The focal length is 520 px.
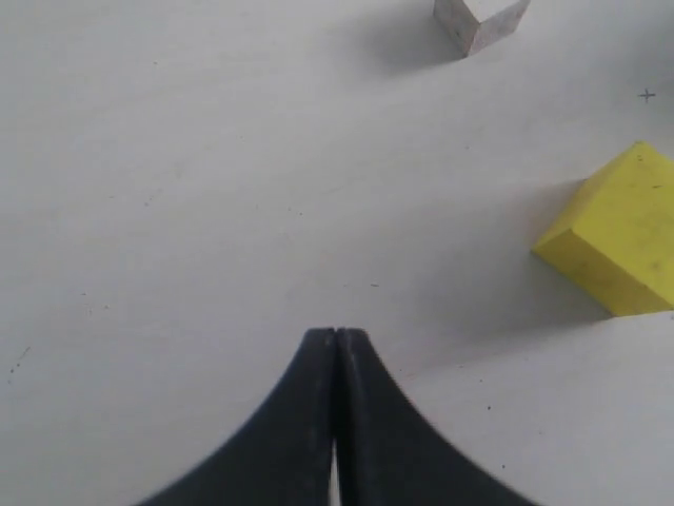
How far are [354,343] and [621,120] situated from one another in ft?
0.979

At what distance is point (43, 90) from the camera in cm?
35.3

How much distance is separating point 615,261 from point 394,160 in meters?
0.139

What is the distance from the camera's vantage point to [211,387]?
0.303 meters

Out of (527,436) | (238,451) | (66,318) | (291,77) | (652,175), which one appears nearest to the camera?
(238,451)

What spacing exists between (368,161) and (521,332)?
0.138 m

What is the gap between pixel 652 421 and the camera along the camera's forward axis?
28.9cm

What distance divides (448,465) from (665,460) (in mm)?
288

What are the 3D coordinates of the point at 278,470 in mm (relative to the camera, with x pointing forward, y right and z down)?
(65, -7, 30)

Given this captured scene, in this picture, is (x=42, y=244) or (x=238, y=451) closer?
(x=238, y=451)

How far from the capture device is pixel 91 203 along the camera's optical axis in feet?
1.091

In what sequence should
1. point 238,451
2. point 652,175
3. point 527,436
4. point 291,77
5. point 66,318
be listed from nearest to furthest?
point 238,451 → point 652,175 → point 527,436 → point 66,318 → point 291,77

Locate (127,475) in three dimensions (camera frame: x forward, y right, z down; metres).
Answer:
(0.294, -0.116, 0.138)

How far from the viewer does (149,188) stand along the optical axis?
13.12 inches

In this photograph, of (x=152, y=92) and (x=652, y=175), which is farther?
(x=152, y=92)

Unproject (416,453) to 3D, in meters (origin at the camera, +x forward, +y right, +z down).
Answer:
(0.070, 0.011, 0.030)

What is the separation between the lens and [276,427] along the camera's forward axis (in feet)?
0.251

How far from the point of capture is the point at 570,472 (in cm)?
28.4

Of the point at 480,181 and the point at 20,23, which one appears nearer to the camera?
the point at 480,181

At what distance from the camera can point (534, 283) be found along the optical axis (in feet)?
1.013

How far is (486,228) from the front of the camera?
31.8 cm

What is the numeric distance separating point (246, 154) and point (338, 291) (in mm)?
107

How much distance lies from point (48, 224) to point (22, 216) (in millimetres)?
18
